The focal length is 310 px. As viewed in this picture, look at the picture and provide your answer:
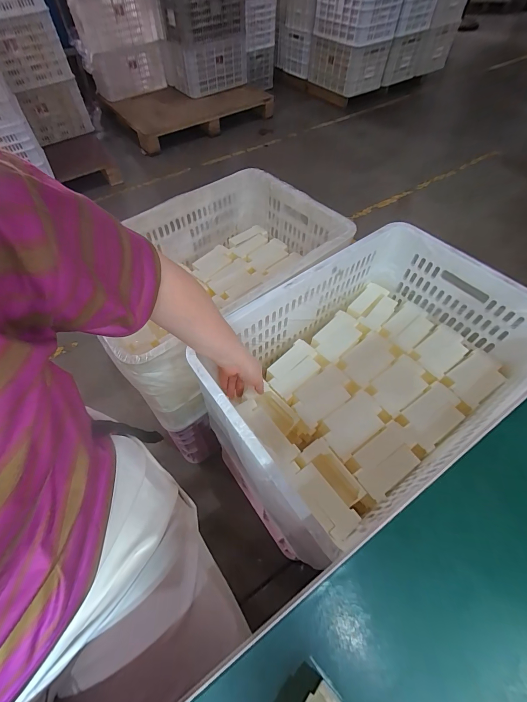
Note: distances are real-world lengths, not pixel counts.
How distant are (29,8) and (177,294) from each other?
2.14 m

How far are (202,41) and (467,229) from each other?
2.11 m

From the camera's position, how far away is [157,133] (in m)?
1.89

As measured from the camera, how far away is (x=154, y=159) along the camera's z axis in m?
2.00

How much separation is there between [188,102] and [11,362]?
278.5 centimetres

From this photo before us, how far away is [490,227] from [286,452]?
1814 millimetres

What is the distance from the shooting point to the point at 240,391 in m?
0.64

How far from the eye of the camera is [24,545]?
25.2cm

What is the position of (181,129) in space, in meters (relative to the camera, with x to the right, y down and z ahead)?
(-0.581, -1.562, 1.991)

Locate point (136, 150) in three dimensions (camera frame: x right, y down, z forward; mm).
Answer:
(-887, -1408, 1959)

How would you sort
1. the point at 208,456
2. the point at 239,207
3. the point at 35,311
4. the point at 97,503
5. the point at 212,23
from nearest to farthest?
the point at 35,311
the point at 97,503
the point at 239,207
the point at 208,456
the point at 212,23

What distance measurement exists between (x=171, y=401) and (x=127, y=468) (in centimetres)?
23.6

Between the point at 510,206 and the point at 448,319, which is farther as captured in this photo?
the point at 510,206

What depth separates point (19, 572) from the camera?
0.25 meters

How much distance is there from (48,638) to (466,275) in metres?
0.77

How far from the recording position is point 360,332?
703mm

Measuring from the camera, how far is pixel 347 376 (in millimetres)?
643

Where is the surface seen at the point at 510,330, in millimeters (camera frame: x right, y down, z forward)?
(454, -45, 621)

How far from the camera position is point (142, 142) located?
1.93 metres

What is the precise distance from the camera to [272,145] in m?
2.18

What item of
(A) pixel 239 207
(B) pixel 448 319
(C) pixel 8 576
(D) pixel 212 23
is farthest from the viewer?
(D) pixel 212 23

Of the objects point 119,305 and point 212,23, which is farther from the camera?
point 212,23

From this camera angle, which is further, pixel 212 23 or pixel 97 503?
pixel 212 23
